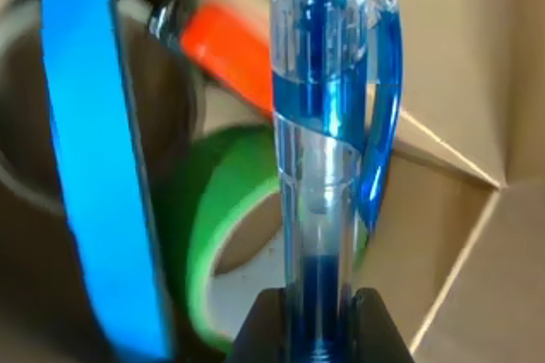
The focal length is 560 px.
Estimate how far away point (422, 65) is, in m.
0.216
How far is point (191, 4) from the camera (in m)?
0.199
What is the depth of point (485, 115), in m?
0.232
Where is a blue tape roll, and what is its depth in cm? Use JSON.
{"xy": [96, 142], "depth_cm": 17.2}
